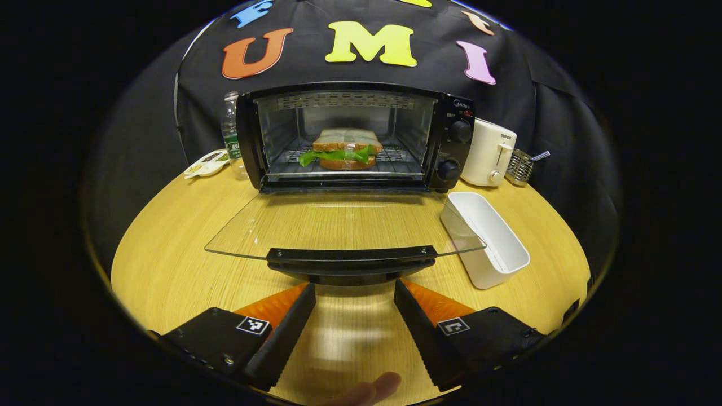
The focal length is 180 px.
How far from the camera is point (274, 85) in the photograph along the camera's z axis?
0.450m

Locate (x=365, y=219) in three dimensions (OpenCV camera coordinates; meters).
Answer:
(0.010, 0.020, 0.242)

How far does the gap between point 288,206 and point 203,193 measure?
0.741 feet

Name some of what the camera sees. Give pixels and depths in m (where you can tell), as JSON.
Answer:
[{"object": "empty white rectangular tray", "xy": [488, 237], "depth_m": 0.198}, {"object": "sandwich", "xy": [346, 149], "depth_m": 0.258}, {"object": "plastic bottle", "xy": [230, 135], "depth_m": 0.254}, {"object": "black electric oven", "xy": [451, 135], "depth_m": 0.202}, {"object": "small dish", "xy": [208, 164], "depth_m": 0.350}, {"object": "round wooden table", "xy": [169, 264]}]

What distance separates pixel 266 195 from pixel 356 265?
232 mm

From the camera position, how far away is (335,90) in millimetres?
174

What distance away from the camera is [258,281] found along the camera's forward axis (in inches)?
6.06

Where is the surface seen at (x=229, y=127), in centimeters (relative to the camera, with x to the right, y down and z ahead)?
(-24.4, -17.0, 24.5)

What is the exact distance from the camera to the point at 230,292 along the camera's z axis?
134mm

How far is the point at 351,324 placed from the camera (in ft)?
0.418

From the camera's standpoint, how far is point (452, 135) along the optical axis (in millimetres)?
202

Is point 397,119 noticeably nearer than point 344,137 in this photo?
No

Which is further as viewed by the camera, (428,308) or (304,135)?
(304,135)

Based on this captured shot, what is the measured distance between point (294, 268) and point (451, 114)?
26.2 cm

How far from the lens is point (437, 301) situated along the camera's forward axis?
0.099 metres

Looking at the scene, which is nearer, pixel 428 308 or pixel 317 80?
pixel 428 308

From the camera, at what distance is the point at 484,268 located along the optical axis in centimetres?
13.9

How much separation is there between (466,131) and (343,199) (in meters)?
0.214
